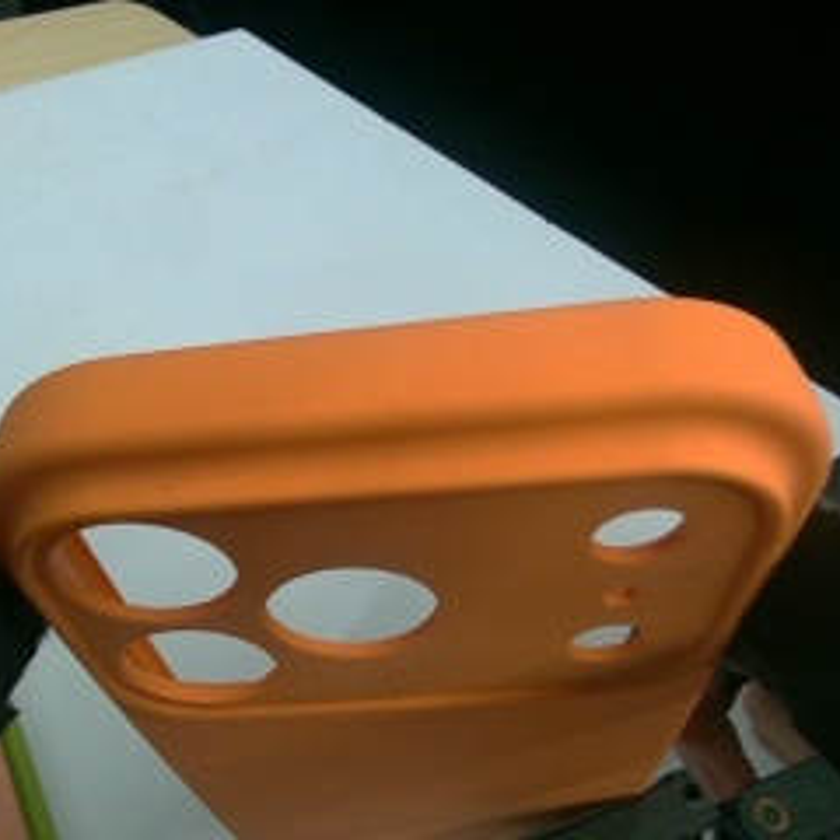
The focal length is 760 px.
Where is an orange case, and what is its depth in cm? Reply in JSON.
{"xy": [435, 449], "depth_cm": 6.1}
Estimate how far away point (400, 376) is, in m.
0.06
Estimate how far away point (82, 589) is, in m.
0.08
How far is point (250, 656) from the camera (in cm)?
23.4
